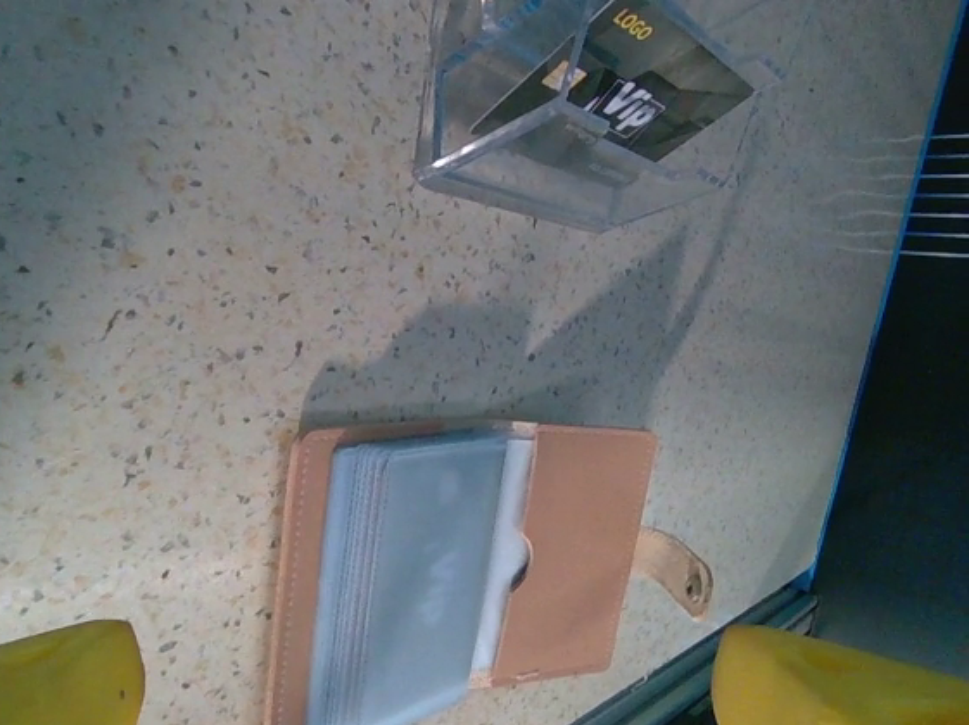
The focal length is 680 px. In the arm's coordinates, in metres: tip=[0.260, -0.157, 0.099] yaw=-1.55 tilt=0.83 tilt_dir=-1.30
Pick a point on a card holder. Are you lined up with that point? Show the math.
Card holder: pixel (572, 553)
Spot straight below the gripper: (141, 484)
Offset right in the image: about 0.152 m
Offset up in the image: about -0.067 m
Image right, in the arm's axes = (cos(yaw), sin(yaw)) = (cos(-1.55), sin(-1.55)) = (0.021, -1.000)
Image up, in the arm's axes = (-sin(yaw), cos(yaw)) = (1.000, 0.021)
Move = offset right * image right + offset up * image up = 0.152 * (0.021, -1.000) + (-0.067) * (1.000, 0.021) = (-0.064, -0.153) m
Target = tip + move = (0.260, -0.157) + (-0.064, -0.153) = (0.196, -0.310) m
Length of the move = sqrt((-0.064)^2 + (-0.153)^2) = 0.166 m
Lined up (within 0.02 m)? 0.166 >= 0.02, so no
